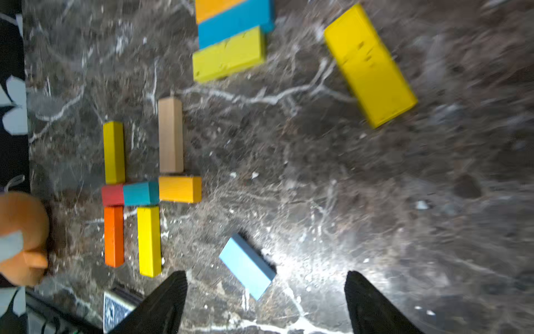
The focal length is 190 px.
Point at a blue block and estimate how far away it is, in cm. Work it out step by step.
Pixel: (247, 266)
Edges: (235, 276), (258, 255)
Size in the image = √((258 - 235)² + (276 - 255)²) = 31 px
Physical size ≈ 3.3 cm
Distance from the camera = focal length · physical size / size in the image = 190 · 3.3 / 31 = 20.2 cm
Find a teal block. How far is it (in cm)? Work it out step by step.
Pixel: (141, 194)
Edges: (140, 182), (142, 205)
Size in the image = √((142 - 140)² + (205 - 182)²) = 23 px
Physical size ≈ 3.1 cm
Distance from the camera = focal length · physical size / size in the image = 190 · 3.1 / 23 = 25.6 cm
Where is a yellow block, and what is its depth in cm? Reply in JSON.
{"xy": [238, 53], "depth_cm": 20.0}
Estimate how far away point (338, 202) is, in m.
0.174
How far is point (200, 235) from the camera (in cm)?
24.1
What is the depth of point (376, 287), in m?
0.163
